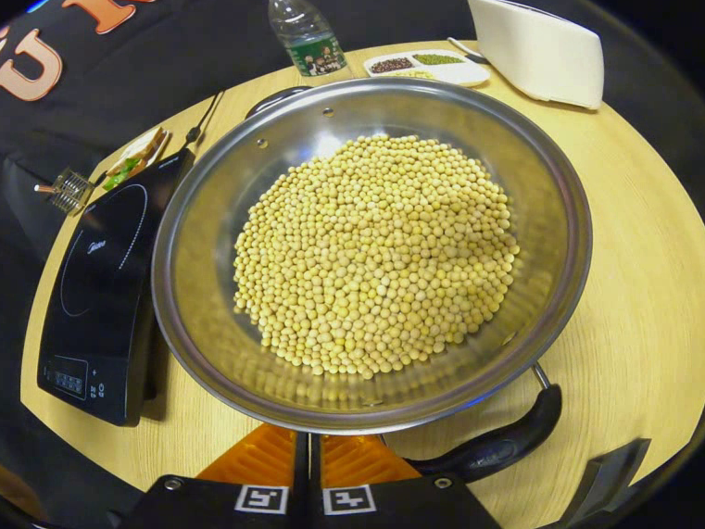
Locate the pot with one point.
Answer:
(371, 253)

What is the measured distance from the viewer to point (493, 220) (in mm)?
172

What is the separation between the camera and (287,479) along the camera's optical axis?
6.9 cm

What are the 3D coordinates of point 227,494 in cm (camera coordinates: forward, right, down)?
(5.1, -2.9, 6.5)

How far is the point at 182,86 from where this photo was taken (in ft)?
1.78

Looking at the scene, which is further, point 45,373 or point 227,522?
point 45,373

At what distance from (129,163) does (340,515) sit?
580mm

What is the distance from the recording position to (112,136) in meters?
0.60

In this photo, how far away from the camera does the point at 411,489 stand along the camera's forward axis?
0.188 ft

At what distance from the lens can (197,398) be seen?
0.18 metres

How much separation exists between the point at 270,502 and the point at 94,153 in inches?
42.05

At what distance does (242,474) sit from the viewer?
0.222 feet

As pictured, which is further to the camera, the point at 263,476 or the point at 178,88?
the point at 178,88

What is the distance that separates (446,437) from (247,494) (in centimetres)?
12.5

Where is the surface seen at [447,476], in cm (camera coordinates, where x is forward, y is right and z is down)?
(6.2, 3.0, 6.4)

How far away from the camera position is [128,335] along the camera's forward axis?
18.2cm

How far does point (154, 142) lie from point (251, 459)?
0.54 metres
